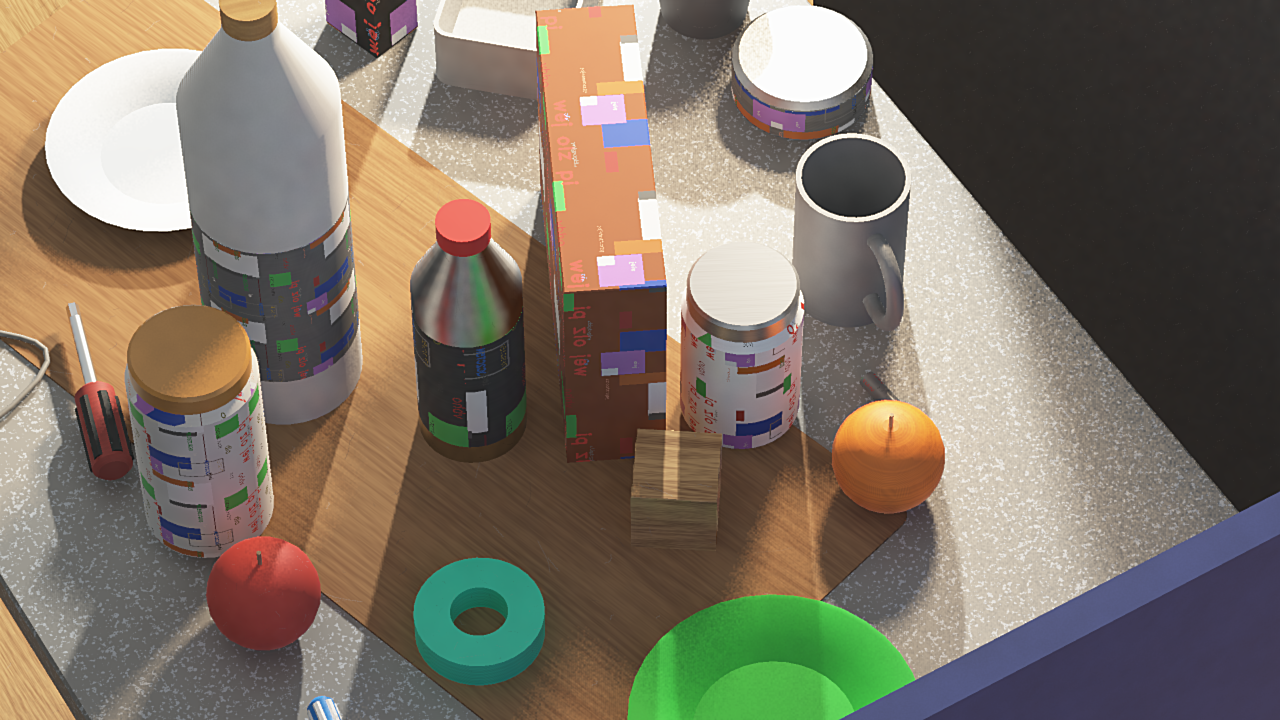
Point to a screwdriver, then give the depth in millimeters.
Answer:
(99,413), 2427 millimeters

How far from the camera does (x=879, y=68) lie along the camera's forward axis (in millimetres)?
2983

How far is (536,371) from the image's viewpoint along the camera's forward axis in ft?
8.122

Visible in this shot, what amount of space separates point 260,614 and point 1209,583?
0.557 meters

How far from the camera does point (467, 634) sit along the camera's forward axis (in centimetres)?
234.1

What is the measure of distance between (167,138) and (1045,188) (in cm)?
60.5

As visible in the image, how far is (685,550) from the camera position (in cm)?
239.9

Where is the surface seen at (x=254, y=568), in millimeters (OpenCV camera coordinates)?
(-209, 113, 2323)

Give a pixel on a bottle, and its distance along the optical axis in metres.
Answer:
(273, 207), 2.299 metres

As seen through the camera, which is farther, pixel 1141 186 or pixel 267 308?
pixel 1141 186

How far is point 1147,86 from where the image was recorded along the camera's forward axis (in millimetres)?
2634

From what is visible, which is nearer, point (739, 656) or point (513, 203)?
point (739, 656)

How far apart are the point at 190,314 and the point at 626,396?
0.824 feet

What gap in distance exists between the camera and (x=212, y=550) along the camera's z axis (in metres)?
2.383

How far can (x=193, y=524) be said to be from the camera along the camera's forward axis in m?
2.363

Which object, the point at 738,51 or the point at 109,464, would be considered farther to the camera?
the point at 738,51

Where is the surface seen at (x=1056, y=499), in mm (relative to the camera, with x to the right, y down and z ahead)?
(235, 79, 2423)

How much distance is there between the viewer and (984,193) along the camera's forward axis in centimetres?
291.6

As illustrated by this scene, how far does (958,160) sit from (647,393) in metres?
0.602
